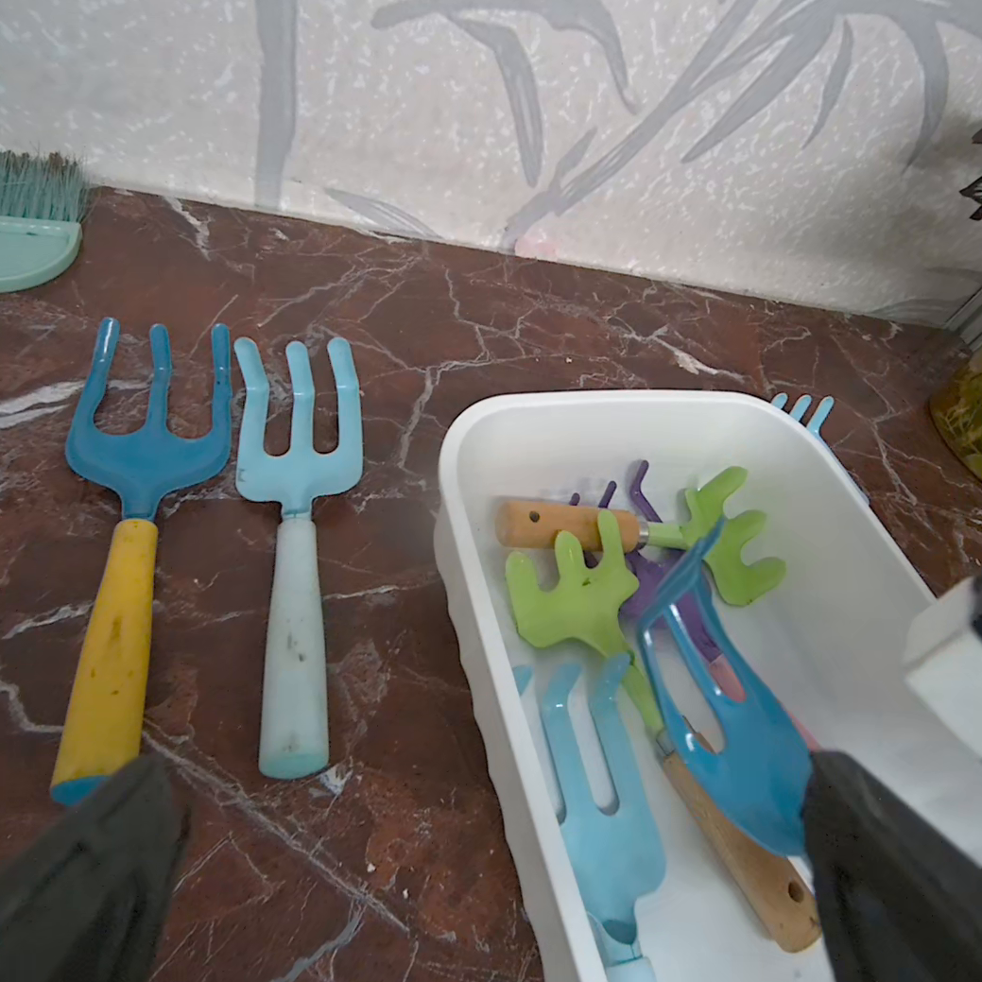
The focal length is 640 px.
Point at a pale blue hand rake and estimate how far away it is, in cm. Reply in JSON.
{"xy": [297, 475], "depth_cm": 32.2}
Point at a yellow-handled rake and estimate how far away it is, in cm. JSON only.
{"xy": [146, 464], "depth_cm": 30.0}
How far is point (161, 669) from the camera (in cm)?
25.7
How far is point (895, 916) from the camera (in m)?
0.073
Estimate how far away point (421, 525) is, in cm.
34.0
